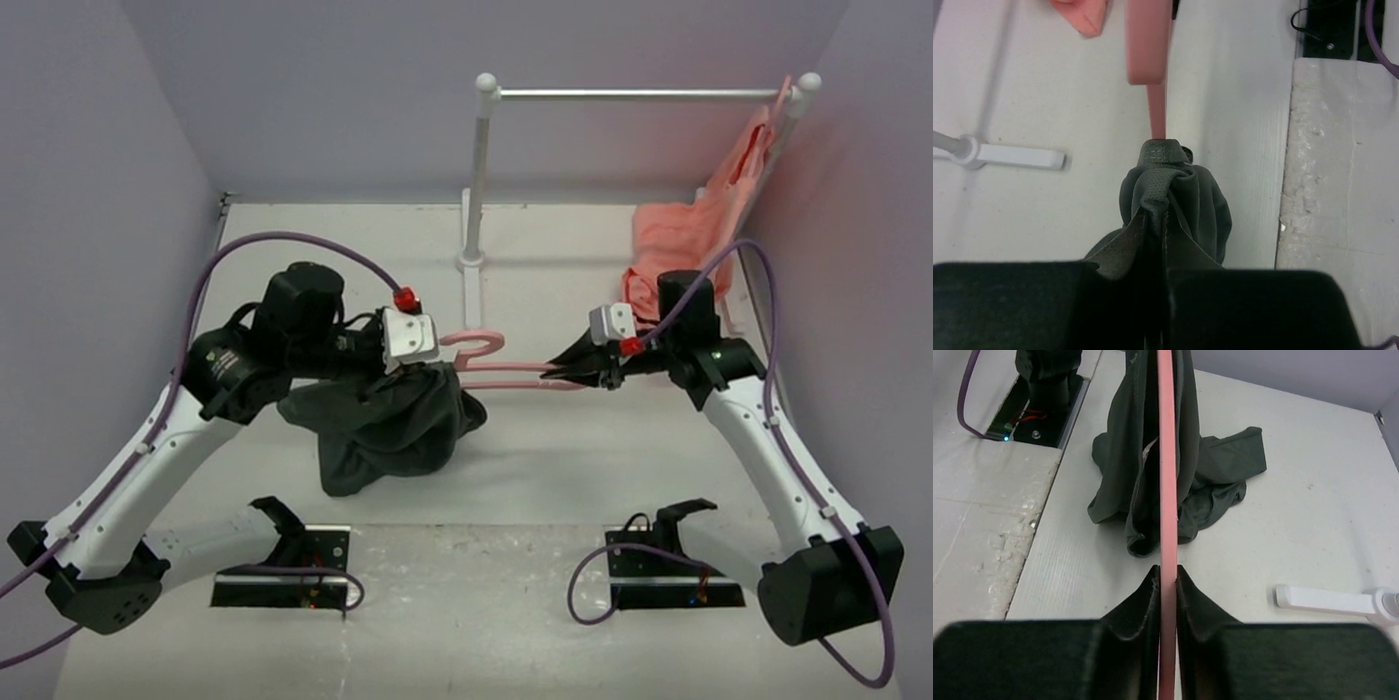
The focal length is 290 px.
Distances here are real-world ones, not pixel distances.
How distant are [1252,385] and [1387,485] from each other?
0.381 metres

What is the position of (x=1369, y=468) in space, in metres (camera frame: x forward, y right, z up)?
(0.641, 0.451, 0.127)

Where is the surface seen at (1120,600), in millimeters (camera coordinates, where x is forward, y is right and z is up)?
(386, -59, -99)

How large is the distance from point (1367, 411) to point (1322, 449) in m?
0.305

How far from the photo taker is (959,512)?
40.0 centimetres

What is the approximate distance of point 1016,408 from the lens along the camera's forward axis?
51.6 centimetres

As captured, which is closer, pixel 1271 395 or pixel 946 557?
pixel 946 557

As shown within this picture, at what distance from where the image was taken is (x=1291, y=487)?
0.559 meters

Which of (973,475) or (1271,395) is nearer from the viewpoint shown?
(973,475)

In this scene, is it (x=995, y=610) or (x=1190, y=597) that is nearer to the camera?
(x=1190, y=597)

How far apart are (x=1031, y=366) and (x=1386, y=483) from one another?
2.353 feet

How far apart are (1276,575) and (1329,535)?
0.148m

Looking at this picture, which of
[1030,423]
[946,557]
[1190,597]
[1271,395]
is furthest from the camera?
[1271,395]

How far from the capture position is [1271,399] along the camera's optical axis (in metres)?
0.701

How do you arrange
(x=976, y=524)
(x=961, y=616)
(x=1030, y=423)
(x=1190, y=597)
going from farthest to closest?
(x=1030, y=423)
(x=976, y=524)
(x=961, y=616)
(x=1190, y=597)

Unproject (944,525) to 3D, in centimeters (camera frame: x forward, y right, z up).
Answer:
(38.7, -29.1, -0.1)

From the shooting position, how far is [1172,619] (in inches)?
4.63

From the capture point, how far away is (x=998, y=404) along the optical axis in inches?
20.33

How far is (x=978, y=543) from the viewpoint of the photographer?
1.254 ft

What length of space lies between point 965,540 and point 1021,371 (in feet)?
0.873

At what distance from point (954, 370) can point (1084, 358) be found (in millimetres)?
238

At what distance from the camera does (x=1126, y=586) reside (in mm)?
396

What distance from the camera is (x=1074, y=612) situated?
1.203ft
